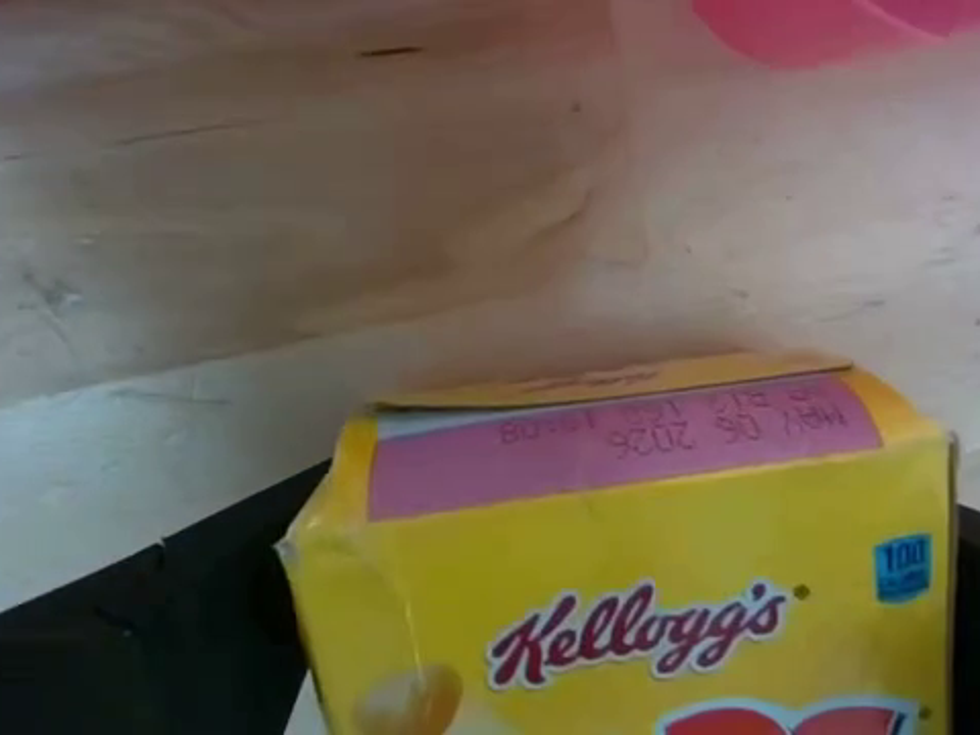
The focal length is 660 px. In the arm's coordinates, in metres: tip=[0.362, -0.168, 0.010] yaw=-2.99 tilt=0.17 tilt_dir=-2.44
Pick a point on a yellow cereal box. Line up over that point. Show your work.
Yellow cereal box: at (621, 552)
Spot straight below the gripper: (591, 489)
Offset right in the image ~ -0.006 m, after correcting for the viewing angle (in raw pixels, the point is right of the landing spot)
Offset up in the image ~ 0.011 m, after correcting for the viewing angle (in raw pixels, the point is below the landing spot)
Image right, in the arm's axes = (cos(yaw), sin(yaw)) = (cos(-2.99), sin(-2.99)) = (-0.989, -0.151)
Image up, in the arm's axes = (-sin(yaw), cos(yaw)) = (0.151, -0.989)
Move = offset right * image right + offset up * image up = -0.006 * (-0.989, -0.151) + 0.011 * (0.151, -0.989) = (0.008, -0.010) m
New position = tip + move = (0.362, -0.168) + (0.008, -0.010) = (0.370, -0.178) m
Length of the move = sqrt(0.008**2 + (-0.010)**2) = 0.013 m
Lined up already (within 0.02 m)? 0.013 < 0.02, so yes
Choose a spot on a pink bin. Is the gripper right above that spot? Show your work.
Pink bin: at (795, 33)
Spot straight below the gripper: (591, 489)
Offset right in the image ~ 0.028 m
Offset up in the image ~ 0.070 m
Image right, in the arm's axes = (cos(yaw), sin(yaw)) = (cos(-2.99), sin(-2.99)) = (-0.989, -0.151)
Image up, in the arm's axes = (-sin(yaw), cos(yaw)) = (0.151, -0.989)
Move = offset right * image right + offset up * image up = 0.028 * (-0.989, -0.151) + 0.070 * (0.151, -0.989) = (-0.017, -0.073) m
New position = tip + move = (0.362, -0.168) + (-0.017, -0.073) = (0.345, -0.241) m
Length of the move = sqrt((-0.017)**2 + (-0.073)**2) = 0.075 m
Lined up (within 0.02 m)? 0.075 >= 0.02, so no
